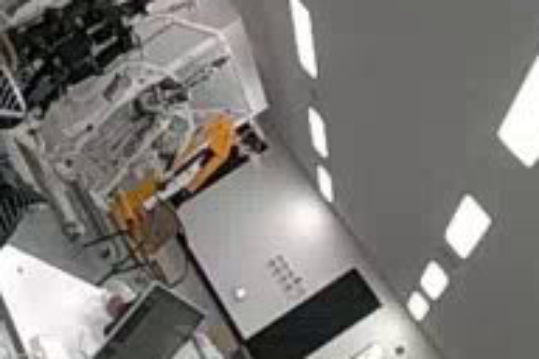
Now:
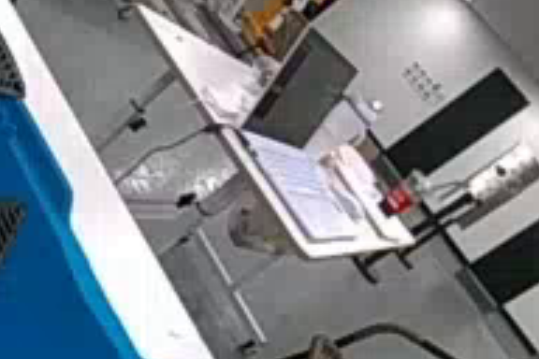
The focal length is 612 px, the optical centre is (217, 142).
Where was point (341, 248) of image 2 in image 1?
out of view
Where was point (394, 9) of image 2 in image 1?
[261, 202]
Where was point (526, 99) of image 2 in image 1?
[379, 301]
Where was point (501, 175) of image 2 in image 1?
out of view
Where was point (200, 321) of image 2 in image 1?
out of view
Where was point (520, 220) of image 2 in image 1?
out of view
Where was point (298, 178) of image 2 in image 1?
out of view
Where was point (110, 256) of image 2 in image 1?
out of view
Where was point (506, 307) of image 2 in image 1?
out of view
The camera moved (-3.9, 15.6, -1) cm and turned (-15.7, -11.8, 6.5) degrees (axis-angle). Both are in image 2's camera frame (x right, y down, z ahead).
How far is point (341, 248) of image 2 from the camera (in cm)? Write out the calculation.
Match in image 1: out of view, so can't triangulate
Depth by eye ≈ 120.3 cm
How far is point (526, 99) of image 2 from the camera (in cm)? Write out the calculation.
Match in image 1: (379, 301)
Lens distortion: small
With the camera's turn undone = (379, 301) rotated by (15.7, 11.8, -6.5) degrees = (526, 108)
Parallax in y = 108 - 99 = 9 px, too small to triangulate
Depth by eye ≈ 787.9 cm
